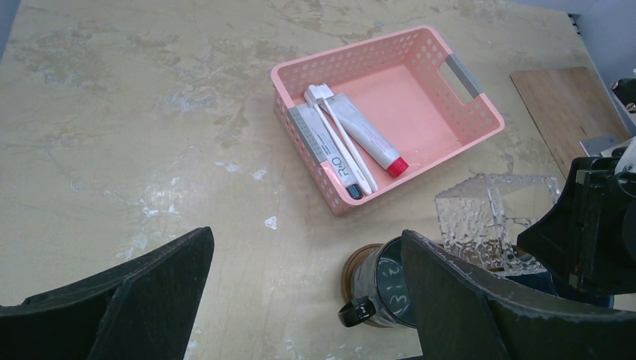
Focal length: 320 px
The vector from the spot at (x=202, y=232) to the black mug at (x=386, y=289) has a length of 222 millimeters.
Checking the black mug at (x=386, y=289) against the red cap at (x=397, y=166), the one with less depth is the black mug.
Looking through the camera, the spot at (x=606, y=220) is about 222 millimeters away.
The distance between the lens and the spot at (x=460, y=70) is 502 millimeters.
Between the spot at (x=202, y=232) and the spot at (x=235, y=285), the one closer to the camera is the spot at (x=202, y=232).
